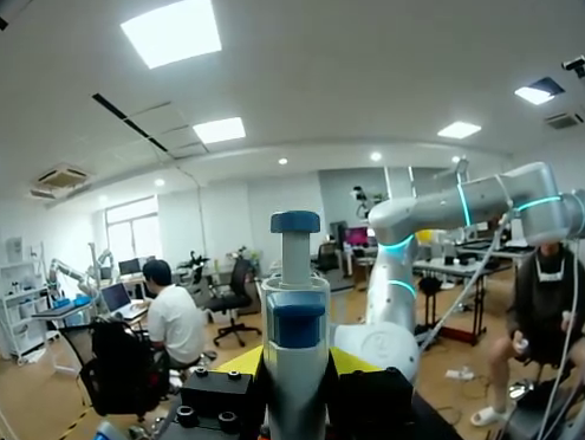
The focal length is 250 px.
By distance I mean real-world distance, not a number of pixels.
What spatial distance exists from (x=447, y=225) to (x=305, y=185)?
5037 millimetres

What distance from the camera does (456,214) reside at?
0.483 m

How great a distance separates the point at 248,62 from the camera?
1.802 m

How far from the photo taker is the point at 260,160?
169.73 inches

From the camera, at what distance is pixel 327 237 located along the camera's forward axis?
5438 millimetres

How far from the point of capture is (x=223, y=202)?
5234 mm

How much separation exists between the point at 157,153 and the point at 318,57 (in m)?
2.621

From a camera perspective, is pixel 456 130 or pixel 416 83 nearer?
pixel 416 83

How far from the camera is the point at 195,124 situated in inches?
107.55

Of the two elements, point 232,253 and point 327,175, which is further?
point 327,175

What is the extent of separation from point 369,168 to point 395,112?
2776mm

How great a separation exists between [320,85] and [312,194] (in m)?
3.256

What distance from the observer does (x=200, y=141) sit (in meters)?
3.265

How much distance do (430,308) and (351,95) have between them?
288.2cm

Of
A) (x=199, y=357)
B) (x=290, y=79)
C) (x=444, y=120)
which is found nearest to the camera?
(x=199, y=357)

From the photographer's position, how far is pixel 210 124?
9.017ft

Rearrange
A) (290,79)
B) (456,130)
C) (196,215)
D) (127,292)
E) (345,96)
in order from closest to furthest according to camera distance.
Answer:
(127,292)
(290,79)
(345,96)
(456,130)
(196,215)

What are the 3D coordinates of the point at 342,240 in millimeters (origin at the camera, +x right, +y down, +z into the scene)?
(1065, 434, 5307)

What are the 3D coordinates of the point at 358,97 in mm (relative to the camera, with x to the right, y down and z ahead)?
(752, -1447, 2612)

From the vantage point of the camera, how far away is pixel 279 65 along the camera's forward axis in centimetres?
192.3

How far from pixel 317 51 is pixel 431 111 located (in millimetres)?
2038

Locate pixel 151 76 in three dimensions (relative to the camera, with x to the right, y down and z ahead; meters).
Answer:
(-1.149, -1.246, 1.603)

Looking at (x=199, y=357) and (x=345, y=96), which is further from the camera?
(x=345, y=96)
